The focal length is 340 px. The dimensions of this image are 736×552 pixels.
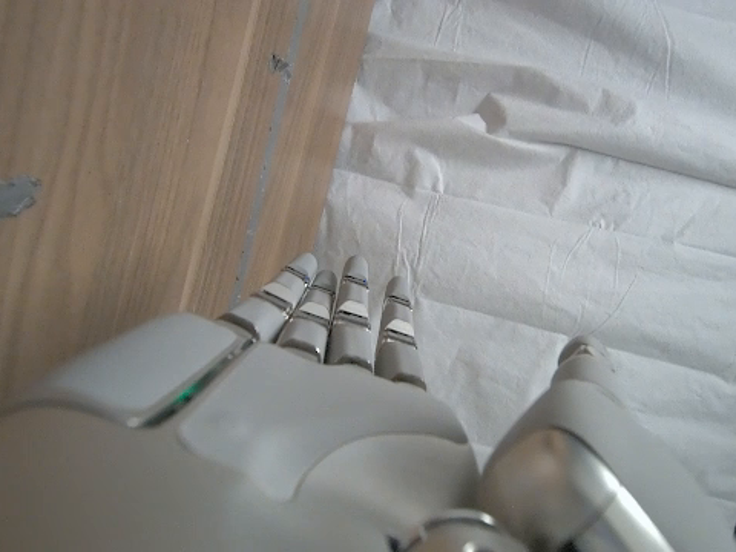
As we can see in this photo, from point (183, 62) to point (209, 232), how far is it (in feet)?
0.361

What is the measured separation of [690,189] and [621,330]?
25.8 cm

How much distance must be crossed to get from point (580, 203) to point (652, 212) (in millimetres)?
129

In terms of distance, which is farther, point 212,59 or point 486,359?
point 486,359

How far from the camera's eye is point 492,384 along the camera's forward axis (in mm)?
567

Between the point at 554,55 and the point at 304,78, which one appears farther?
the point at 554,55

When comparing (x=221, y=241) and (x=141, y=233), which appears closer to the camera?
(x=141, y=233)

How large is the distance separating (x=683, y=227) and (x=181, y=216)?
2.420ft

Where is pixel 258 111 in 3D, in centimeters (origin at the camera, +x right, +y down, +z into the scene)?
(-9.1, -13.0, 30.8)

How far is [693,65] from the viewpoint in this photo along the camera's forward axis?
0.517 metres

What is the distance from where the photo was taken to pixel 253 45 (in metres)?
0.277

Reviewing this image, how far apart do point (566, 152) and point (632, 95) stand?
13.5 cm

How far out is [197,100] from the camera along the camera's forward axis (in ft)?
0.764

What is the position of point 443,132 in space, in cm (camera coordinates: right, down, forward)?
(13.3, -22.6, 57.6)

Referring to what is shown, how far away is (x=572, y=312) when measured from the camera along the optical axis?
55.5 centimetres

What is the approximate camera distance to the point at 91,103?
0.554 feet

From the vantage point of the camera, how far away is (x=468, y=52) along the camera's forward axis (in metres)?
0.570

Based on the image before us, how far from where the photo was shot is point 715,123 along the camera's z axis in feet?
1.707

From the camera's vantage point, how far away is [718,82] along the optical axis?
516 millimetres

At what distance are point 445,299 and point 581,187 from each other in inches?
11.73

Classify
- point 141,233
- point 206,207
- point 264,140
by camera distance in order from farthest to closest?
point 264,140, point 206,207, point 141,233

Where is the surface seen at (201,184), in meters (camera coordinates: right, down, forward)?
(-0.116, -0.060, 0.259)

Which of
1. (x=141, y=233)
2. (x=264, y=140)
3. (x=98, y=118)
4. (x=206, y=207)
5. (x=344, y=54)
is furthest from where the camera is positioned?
(x=344, y=54)
